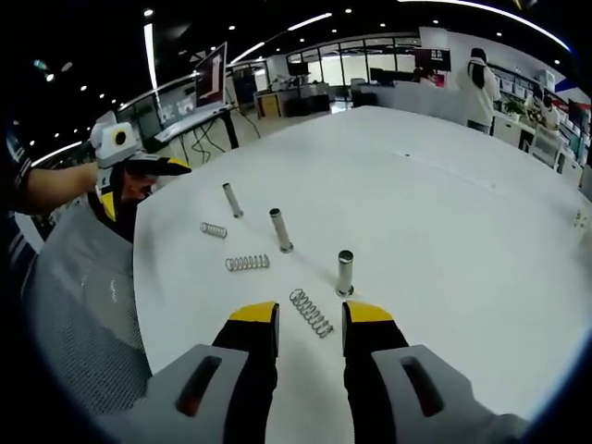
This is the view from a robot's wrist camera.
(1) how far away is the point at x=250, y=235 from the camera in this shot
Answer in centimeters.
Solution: Around 26.4 cm.
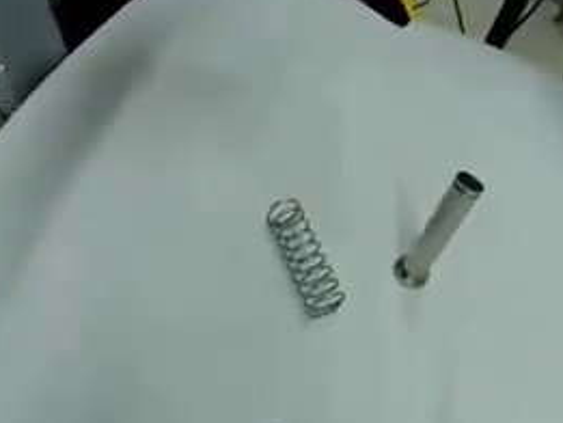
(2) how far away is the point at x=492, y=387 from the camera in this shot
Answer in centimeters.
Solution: Around 16.0 cm.
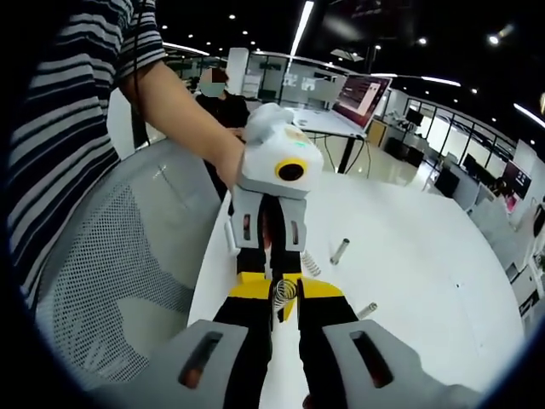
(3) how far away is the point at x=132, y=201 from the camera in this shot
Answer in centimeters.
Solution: Around 18.5 cm.
